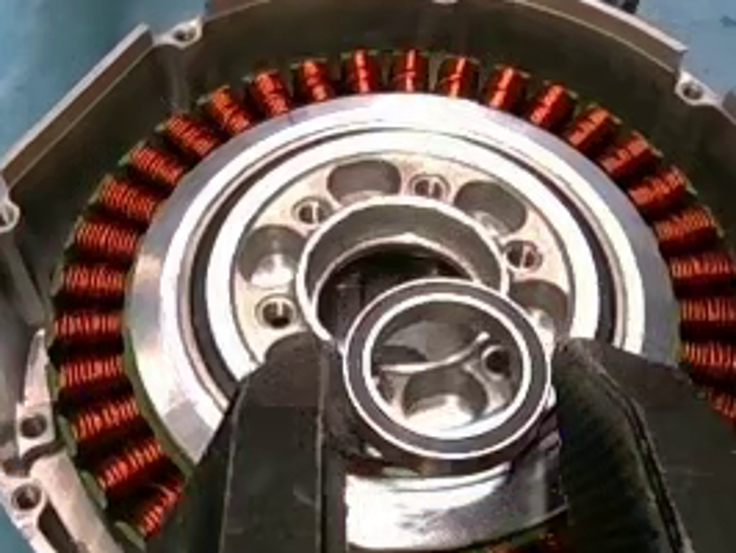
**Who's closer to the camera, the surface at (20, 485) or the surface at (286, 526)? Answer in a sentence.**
That would be the surface at (286, 526).

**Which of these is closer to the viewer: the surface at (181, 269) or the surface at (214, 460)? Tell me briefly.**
The surface at (214, 460), it seems.

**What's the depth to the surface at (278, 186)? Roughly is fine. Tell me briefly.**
Maybe 121 millimetres.

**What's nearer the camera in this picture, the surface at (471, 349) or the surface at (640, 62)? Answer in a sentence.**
The surface at (471, 349) is closest.

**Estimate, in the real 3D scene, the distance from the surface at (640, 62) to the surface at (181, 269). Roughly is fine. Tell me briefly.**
Roughly 62 millimetres.

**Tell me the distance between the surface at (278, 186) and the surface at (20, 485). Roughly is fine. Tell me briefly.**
Just about 42 millimetres.

